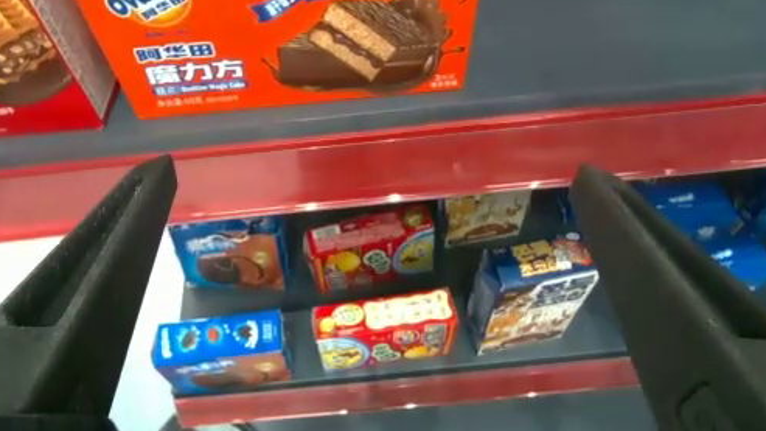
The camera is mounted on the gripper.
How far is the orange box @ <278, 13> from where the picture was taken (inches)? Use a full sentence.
From the viewpoint of this photo, the orange box @ <278, 13> is 8.8 inches away.

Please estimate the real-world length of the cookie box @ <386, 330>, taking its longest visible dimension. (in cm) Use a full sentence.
Physically, the cookie box @ <386, 330> is about 15.2 centimetres in length.

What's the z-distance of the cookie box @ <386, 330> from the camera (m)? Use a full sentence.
The camera is separated from the cookie box @ <386, 330> by 0.549 metres.

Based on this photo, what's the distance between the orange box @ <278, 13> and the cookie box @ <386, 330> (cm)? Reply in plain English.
Straight-line distance, the orange box @ <278, 13> to the cookie box @ <386, 330>: 39.7 centimetres.

